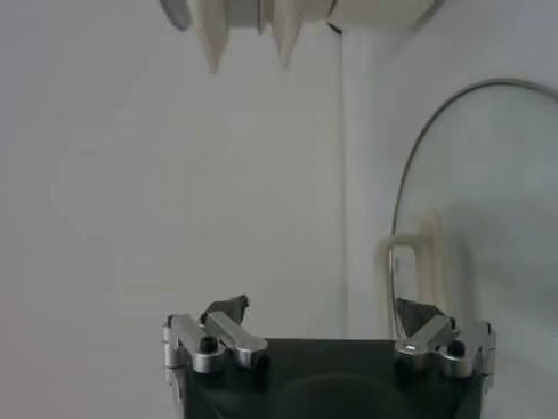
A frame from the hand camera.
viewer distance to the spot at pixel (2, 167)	24.6 inches
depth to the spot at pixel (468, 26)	10.2 inches
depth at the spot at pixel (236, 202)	24.8 inches
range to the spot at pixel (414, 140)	13.9 inches
